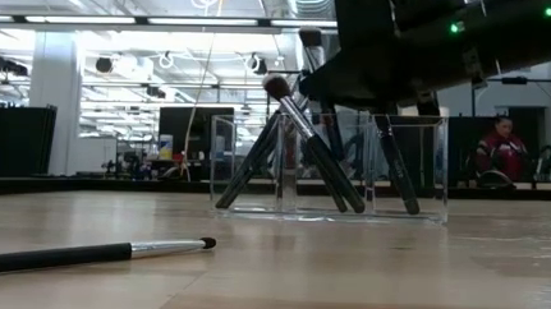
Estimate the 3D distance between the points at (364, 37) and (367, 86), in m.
0.064
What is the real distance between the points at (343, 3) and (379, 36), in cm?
3.3
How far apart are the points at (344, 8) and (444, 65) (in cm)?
8.8
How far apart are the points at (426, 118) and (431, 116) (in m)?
0.007
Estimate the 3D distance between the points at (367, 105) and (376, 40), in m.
0.110
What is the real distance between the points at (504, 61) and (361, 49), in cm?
10.9
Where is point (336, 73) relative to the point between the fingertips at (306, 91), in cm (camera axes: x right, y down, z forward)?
2.5, -1.1, -3.4
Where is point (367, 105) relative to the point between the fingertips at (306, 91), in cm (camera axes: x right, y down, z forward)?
5.2, 1.4, -1.9
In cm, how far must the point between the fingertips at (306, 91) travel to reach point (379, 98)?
6.5
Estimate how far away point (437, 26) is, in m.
0.296
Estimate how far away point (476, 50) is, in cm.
28.3
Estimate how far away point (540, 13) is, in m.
0.266
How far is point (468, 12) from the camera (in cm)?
28.9
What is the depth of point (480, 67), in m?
0.284
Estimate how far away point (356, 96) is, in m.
0.327
